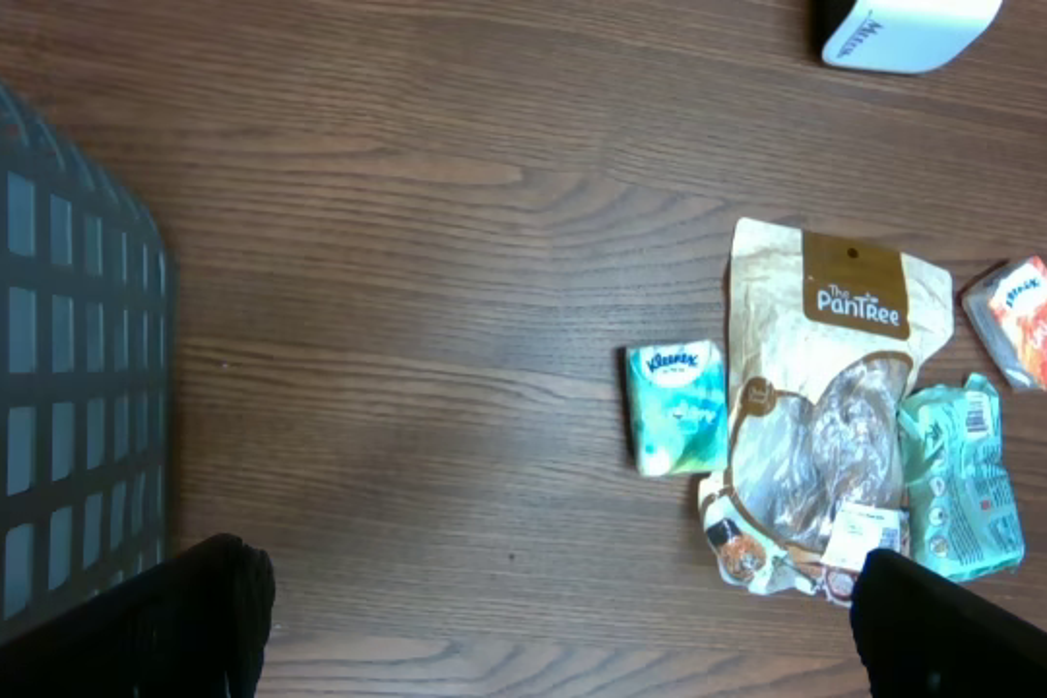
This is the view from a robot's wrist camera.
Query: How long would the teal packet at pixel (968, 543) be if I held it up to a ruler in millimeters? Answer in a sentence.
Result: End to end, the teal packet at pixel (968, 543) spans about 120 millimetres.
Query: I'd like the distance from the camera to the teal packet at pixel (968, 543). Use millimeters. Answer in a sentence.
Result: From the lens, the teal packet at pixel (968, 543) is about 386 millimetres away.
